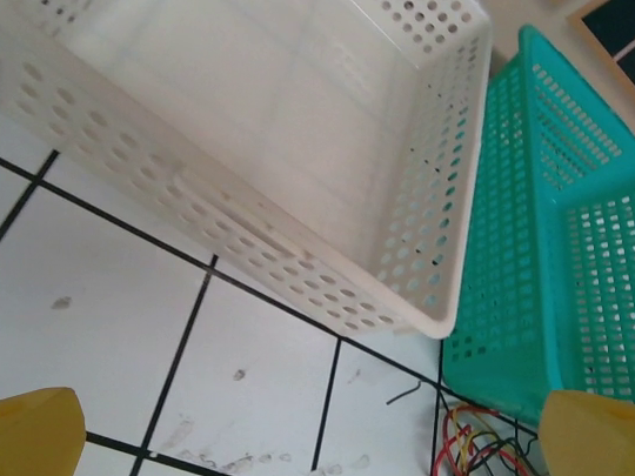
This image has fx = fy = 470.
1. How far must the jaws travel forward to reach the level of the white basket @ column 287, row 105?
0.284 m
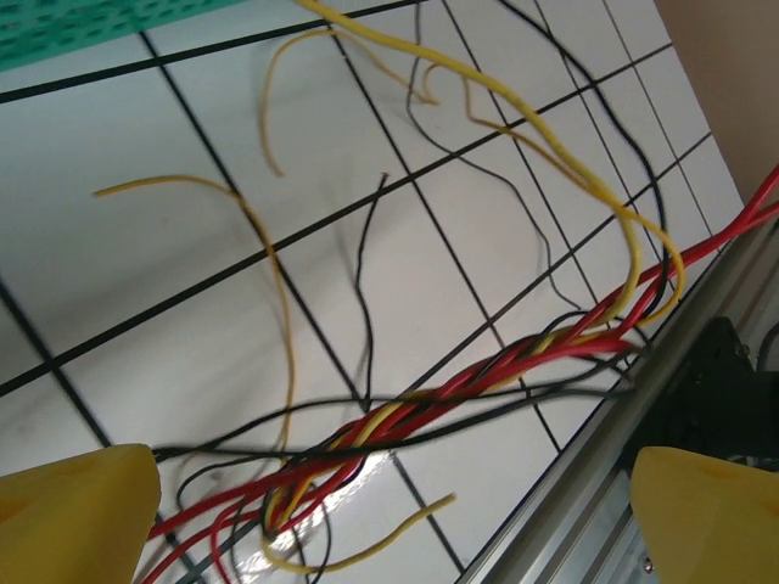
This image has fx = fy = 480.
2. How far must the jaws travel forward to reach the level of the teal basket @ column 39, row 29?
0.120 m
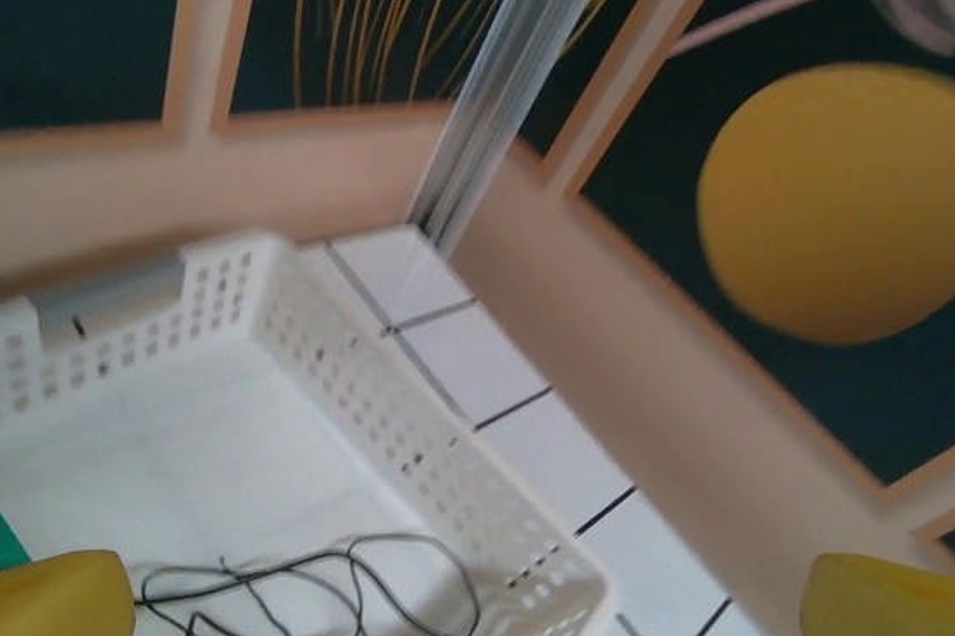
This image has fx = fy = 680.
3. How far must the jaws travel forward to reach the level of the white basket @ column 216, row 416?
0.276 m
